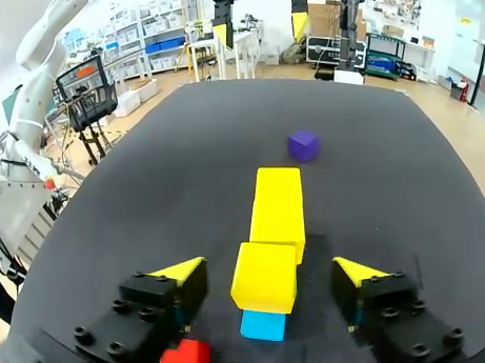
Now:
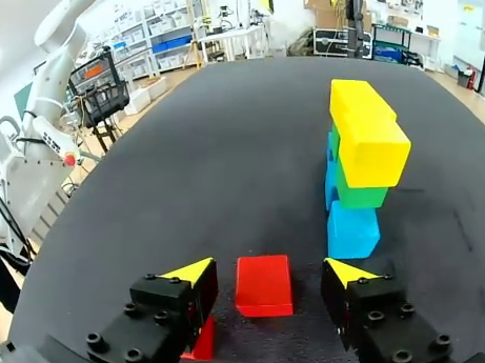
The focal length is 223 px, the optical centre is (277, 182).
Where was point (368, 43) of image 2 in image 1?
[361, 53]
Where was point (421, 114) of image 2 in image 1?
[391, 160]
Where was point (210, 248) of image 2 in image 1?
hidden
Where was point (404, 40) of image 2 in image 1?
[398, 50]
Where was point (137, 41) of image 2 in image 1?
[131, 41]
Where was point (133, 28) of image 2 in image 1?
[127, 28]
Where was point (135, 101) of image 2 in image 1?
[124, 103]
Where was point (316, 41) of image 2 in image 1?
[308, 49]
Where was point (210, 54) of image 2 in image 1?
[201, 58]
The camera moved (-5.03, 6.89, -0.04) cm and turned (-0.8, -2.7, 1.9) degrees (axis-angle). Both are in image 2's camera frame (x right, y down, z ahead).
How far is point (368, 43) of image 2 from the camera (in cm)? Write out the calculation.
Same point in image 1: (361, 53)
Lens distortion: too large to triangulate
Estimated depth ≈ 287.9 cm
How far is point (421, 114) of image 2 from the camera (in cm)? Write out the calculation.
Same point in image 1: (391, 160)
Lens distortion: too large to triangulate
Estimated depth ≈ 29.7 cm
